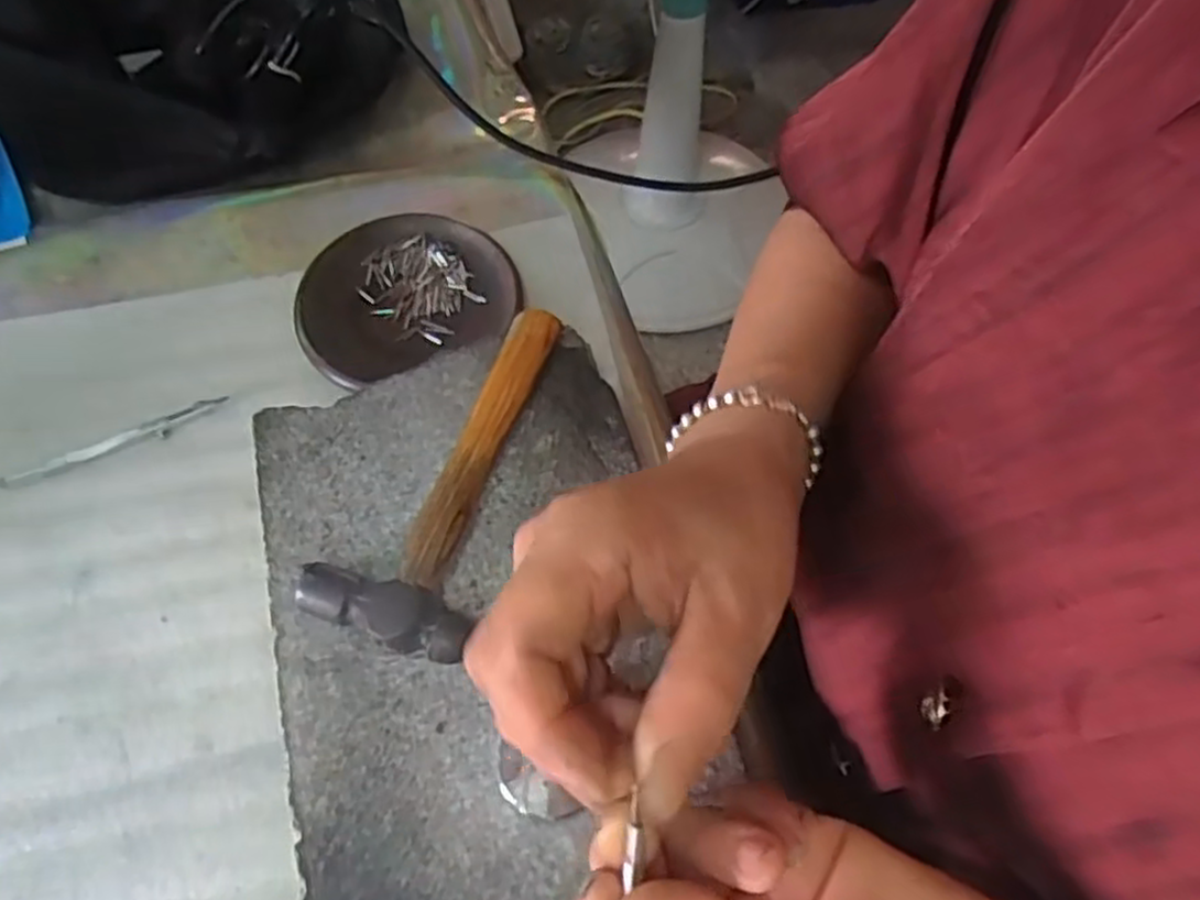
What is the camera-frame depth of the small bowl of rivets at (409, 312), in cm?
43.5
